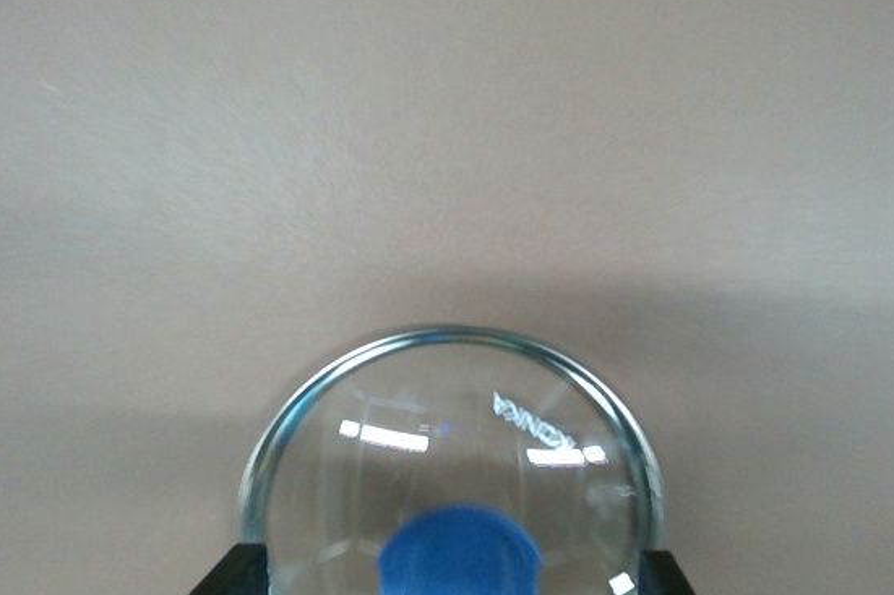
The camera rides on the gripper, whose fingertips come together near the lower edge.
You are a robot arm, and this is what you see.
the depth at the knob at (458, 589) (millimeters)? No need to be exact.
207 mm
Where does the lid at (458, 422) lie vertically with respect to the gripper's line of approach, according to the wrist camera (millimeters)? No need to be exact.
23 mm up
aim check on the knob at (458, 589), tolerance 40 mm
yes
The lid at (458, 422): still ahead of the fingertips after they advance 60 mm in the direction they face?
yes
